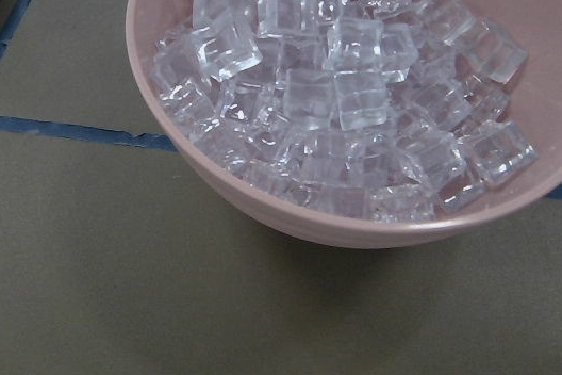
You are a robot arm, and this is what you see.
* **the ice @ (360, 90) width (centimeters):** 2
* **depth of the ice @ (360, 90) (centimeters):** 22
